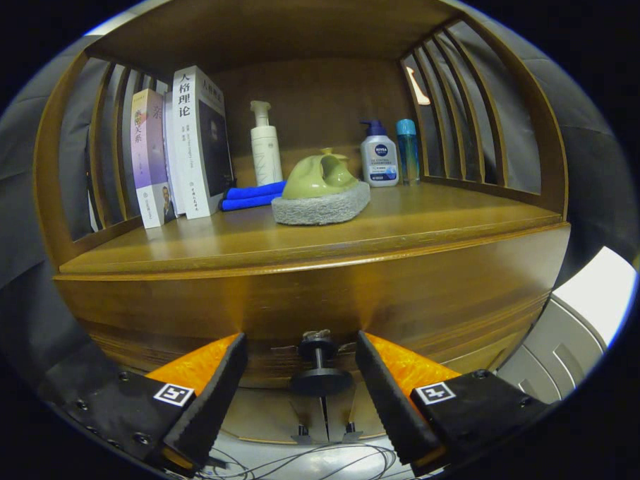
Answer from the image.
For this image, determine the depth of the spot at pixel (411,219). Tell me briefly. Looks like 165mm.
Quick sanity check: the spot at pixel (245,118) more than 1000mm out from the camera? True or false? False
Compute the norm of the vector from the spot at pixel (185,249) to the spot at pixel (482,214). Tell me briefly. Just about 242mm.
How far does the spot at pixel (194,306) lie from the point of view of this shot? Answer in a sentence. I'd estimate 126mm.
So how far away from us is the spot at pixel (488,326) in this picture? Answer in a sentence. It's roughly 156mm from the lens.
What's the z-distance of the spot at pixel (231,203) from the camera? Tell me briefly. Depth: 280mm.
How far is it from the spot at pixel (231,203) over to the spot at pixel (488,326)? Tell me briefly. Approximately 331mm.
